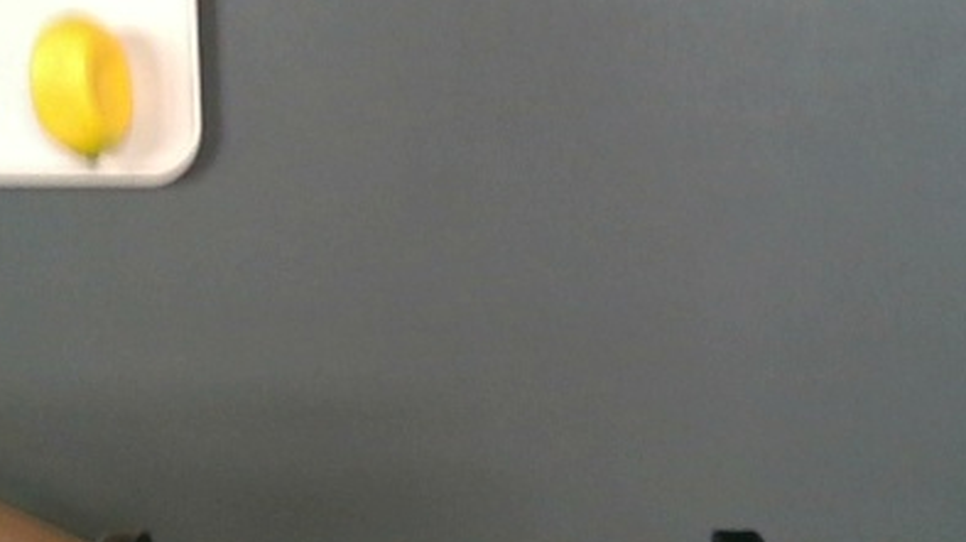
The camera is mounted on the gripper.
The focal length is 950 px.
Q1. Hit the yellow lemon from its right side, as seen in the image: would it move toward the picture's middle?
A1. no

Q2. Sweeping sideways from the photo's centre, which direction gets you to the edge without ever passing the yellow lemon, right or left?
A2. right

